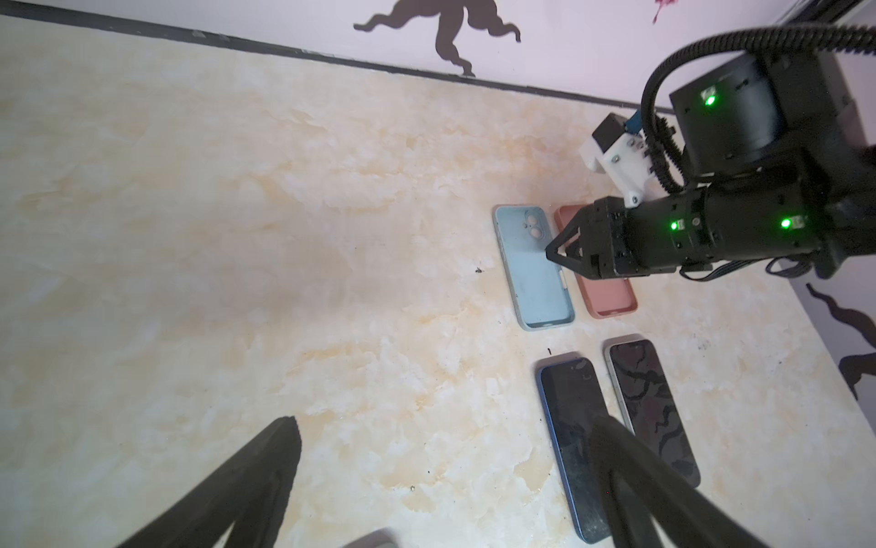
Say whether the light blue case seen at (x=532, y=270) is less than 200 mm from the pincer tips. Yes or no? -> No
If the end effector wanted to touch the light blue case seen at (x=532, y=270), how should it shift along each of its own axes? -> You'd move 113 mm right, 91 mm down and 270 mm forward.
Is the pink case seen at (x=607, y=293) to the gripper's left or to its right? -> The pink case seen at (x=607, y=293)? right.
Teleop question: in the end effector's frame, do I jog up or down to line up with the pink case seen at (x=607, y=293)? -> In the gripper's own frame, the vertical direction toward the pink case seen at (x=607, y=293) is down.
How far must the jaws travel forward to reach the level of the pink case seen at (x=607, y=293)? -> About 274 mm, forward only.
